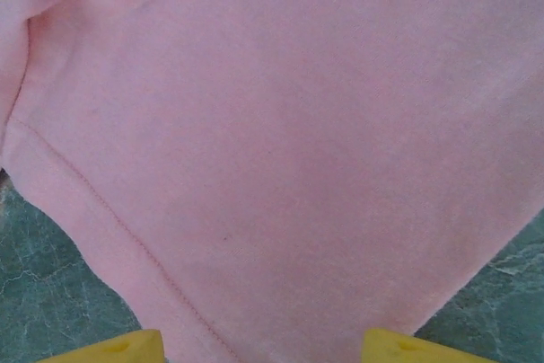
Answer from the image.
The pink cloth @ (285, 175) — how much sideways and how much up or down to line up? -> I'd say 8 millimetres to the right and 35 millimetres up.
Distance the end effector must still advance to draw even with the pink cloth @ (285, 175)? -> I'd say 36 millimetres.
